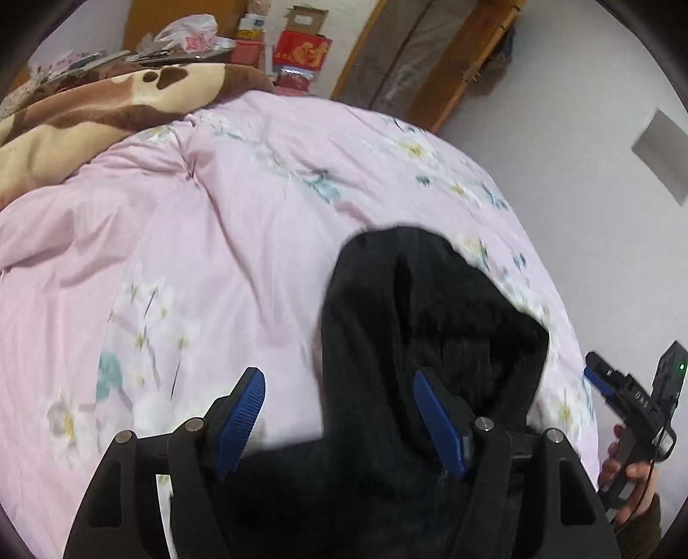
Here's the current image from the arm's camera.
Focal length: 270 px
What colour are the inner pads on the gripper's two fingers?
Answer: Blue
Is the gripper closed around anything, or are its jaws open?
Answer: Not closed; its jaws are open
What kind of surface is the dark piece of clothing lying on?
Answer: It is lying on a bed with a flowered cover.
Which is further into the scene, the pink flowered bedspread located at <193, 240> or the spot at <308, 461>?
Answer: the pink flowered bedspread located at <193, 240>
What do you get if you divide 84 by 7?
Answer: 84 divided by 7 is 12.
The spot at <124, 398> and the spot at <465, 437>: which is further from the camera?
Answer: the spot at <124, 398>
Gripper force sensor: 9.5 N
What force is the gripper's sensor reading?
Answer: The gripper's force sensor reads 9.5 N.
